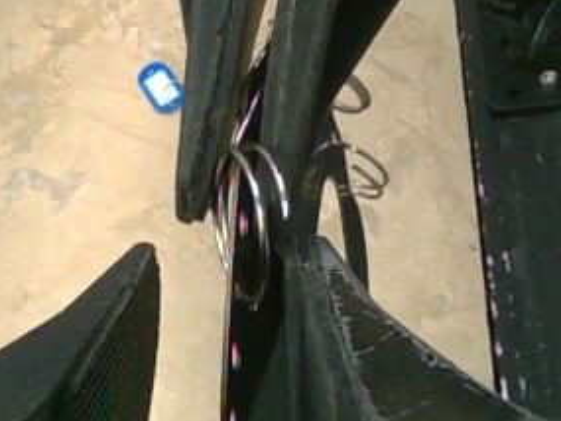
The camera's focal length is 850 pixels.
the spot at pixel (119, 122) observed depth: 22 inches
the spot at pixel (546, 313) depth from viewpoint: 16 inches
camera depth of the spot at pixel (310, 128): 5 inches
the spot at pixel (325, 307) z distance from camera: 5 inches
